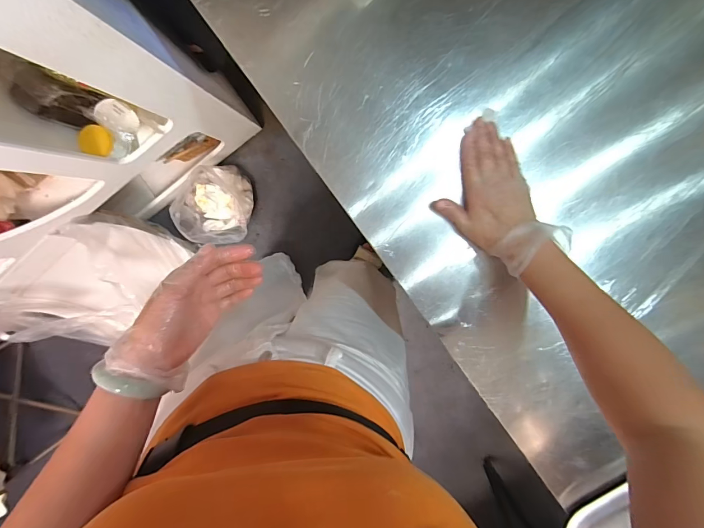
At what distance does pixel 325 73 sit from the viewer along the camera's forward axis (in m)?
0.446

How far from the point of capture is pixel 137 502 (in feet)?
0.622

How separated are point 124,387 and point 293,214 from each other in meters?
1.061

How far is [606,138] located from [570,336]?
1.949ft

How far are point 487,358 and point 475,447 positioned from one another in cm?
122.0

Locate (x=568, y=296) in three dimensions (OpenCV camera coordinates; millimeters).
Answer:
(219, 33, 364)

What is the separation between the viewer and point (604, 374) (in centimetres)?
31.8

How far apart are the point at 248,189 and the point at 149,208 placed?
1.164 ft

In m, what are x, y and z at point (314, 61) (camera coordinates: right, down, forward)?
(-0.046, -0.250, 0.445)

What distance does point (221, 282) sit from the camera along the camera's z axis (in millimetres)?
373

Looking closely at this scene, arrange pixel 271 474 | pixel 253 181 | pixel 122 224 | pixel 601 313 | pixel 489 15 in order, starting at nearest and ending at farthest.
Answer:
pixel 271 474
pixel 601 313
pixel 489 15
pixel 122 224
pixel 253 181

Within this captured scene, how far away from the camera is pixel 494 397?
0.495 m

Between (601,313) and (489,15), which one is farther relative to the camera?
(489,15)

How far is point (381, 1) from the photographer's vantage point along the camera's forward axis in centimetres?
43.9

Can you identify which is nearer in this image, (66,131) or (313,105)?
(313,105)

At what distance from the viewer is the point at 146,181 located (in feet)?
4.169

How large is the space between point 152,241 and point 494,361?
42.25 inches

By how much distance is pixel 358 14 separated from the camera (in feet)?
1.449

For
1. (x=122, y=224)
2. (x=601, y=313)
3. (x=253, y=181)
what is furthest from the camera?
(x=253, y=181)

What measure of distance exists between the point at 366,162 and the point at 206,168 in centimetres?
84.1

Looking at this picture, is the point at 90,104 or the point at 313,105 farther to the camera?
the point at 90,104

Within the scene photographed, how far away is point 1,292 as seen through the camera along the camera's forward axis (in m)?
1.075

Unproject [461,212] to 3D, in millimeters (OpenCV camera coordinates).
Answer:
(132, -62, 436)
